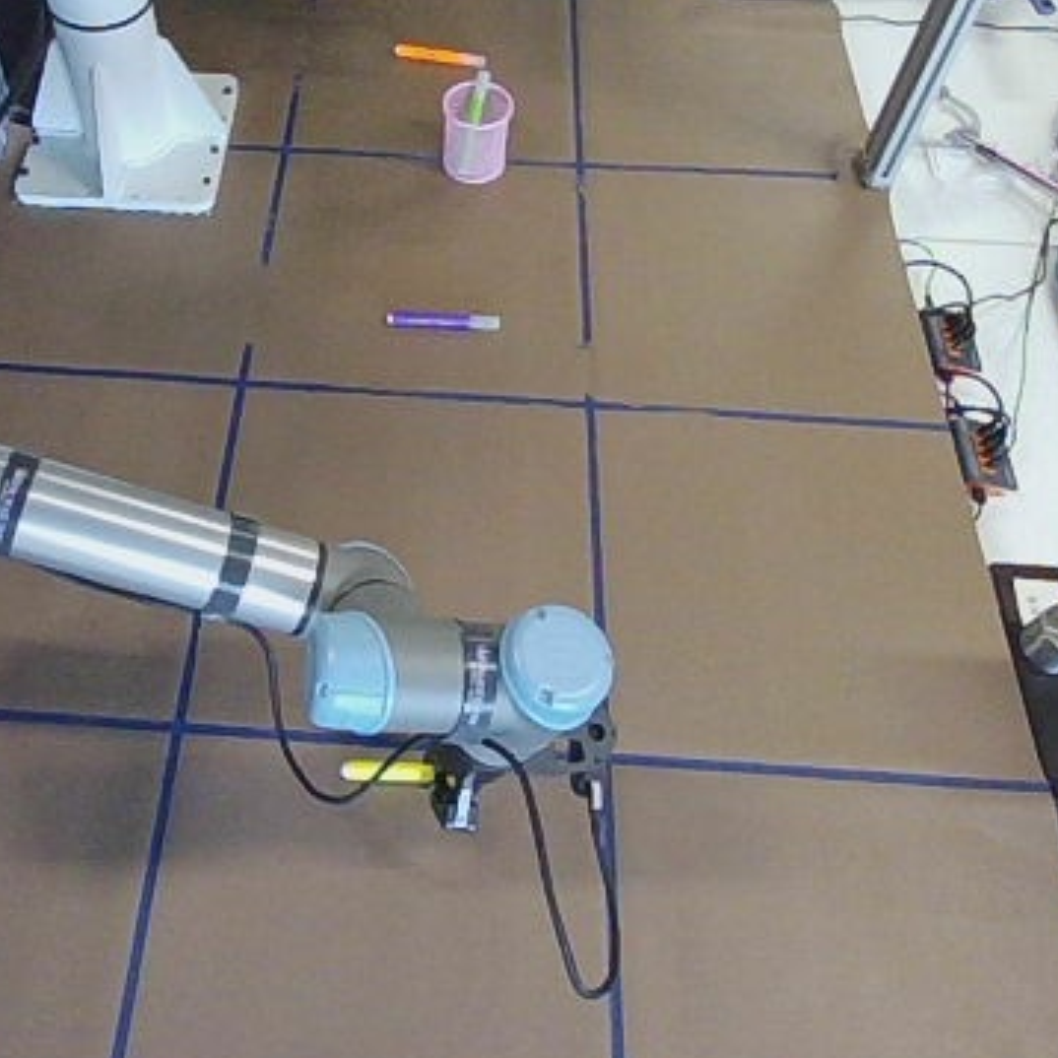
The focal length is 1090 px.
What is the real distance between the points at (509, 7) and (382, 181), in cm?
43.7
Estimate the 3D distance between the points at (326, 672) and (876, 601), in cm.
67.5
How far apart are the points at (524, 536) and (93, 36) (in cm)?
76.6
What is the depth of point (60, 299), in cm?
133.4
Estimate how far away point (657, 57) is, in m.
1.61
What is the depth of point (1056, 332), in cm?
144.1
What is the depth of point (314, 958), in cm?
91.3
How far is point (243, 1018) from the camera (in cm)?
88.9
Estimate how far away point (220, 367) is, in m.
1.27
